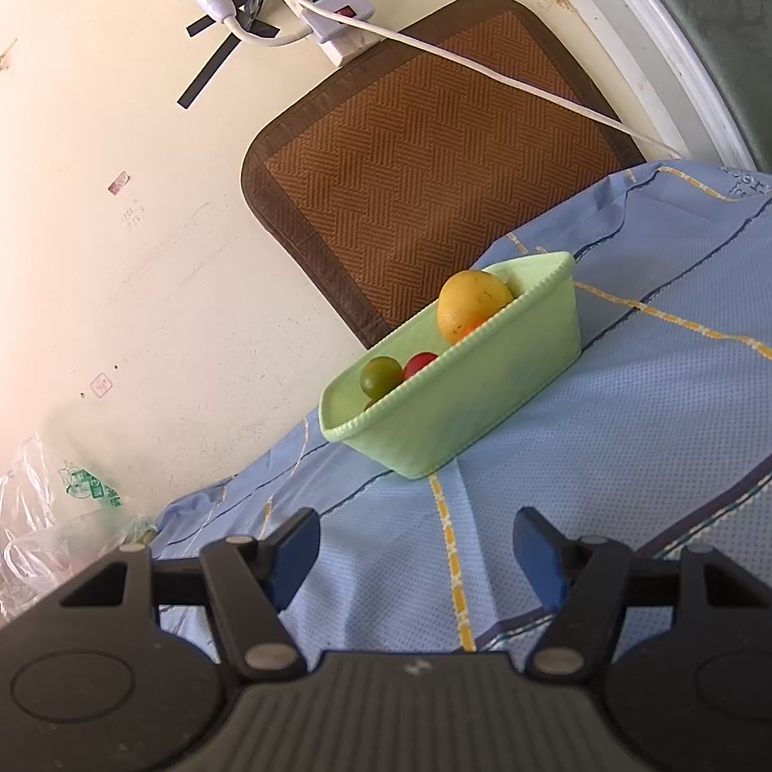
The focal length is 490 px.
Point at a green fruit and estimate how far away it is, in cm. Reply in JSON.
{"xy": [380, 374], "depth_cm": 29.4}
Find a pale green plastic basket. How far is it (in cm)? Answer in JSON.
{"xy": [477, 382], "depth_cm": 24.5}
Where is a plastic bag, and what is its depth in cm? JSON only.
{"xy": [32, 500], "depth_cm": 53.1}
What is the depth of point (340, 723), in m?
0.046
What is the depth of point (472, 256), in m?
0.489
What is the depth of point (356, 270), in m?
0.490
